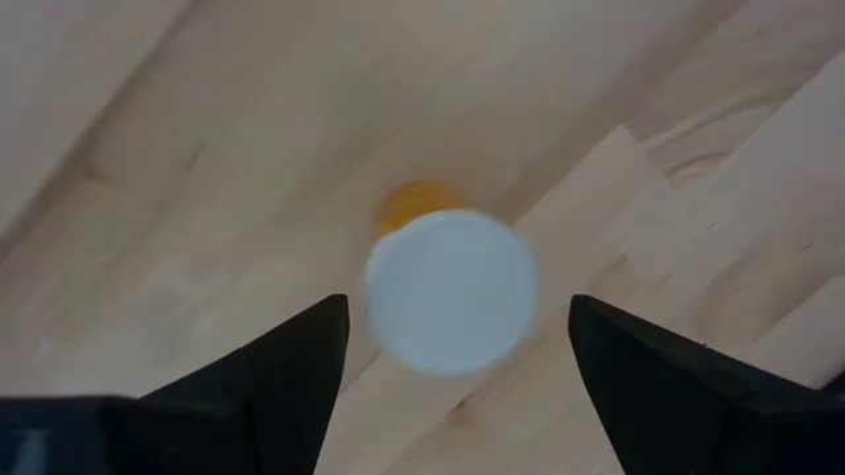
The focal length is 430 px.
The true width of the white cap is 5 centimetres.
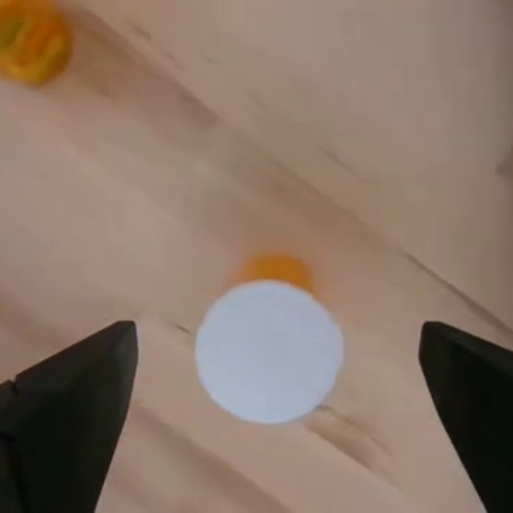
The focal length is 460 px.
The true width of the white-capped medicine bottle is 4 centimetres.
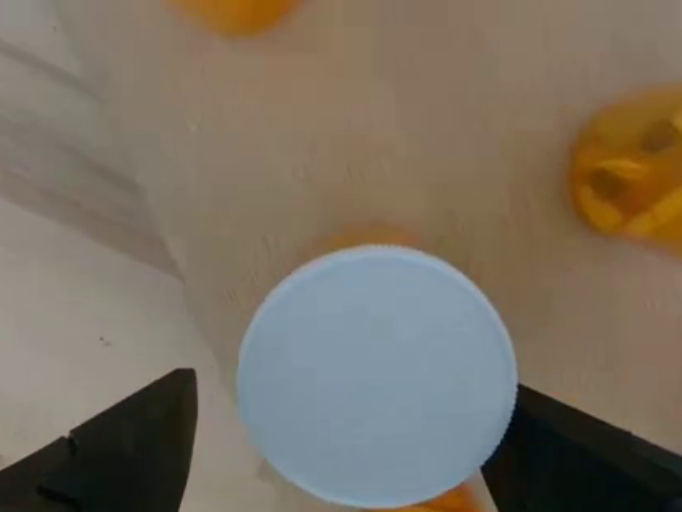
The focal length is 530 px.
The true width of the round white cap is 4 centimetres.
